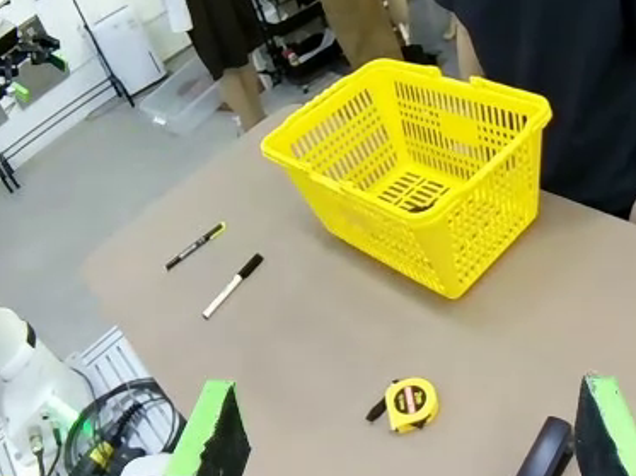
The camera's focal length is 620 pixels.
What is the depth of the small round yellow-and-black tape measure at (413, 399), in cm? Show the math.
Physical size ≈ 6.9 cm
Edges: (391, 427), (429, 381)
Size in pixels = sqrt((429 - 391)^2 + (427 - 381)^2) = 60 px
Distance from the camera = focal length * physical size / size in pixels = 620 * 6.9 / 60 = 71.3 cm
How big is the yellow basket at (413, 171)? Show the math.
Physical size ≈ 31.7 cm
Edges: (341, 239), (496, 83)
Size in pixels = sqrt((496 - 341)^2 + (239 - 83)^2) = 220 px
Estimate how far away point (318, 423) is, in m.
0.717
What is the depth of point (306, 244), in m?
0.978
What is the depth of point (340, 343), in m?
0.806
